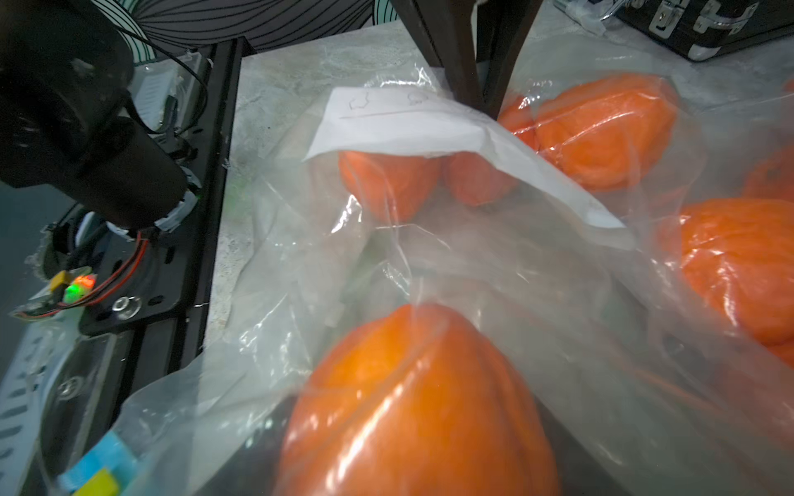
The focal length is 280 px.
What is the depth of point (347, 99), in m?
0.121
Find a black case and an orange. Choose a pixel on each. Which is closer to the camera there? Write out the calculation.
Black case: at (701, 28), depth ~ 26.4 cm
Orange: at (605, 126), depth ~ 15.3 cm
Compare the depths: 15.3 < 26.4
Closer: orange
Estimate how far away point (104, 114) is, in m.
0.166
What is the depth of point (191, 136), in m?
0.284
